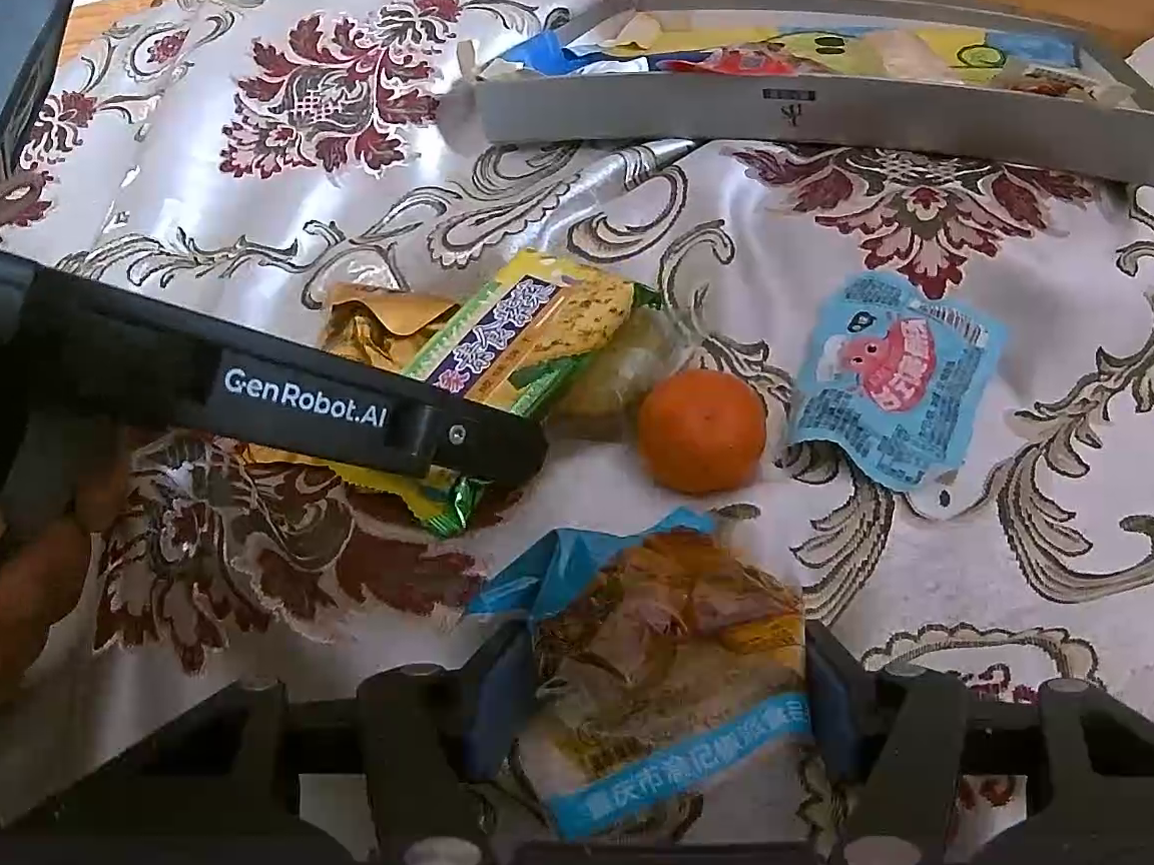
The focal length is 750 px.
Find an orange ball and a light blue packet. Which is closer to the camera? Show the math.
Orange ball: at (702, 423), depth ≈ 21.2 cm
Light blue packet: at (897, 369), depth ≈ 23.5 cm
Compare the depths: 21.2 < 23.5
Answer: orange ball
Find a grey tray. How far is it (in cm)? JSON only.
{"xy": [1131, 143], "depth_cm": 26.5}
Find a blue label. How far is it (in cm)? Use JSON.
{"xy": [668, 771], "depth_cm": 10.9}
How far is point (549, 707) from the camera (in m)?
0.123
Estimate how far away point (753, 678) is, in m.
0.118
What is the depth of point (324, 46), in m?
0.398
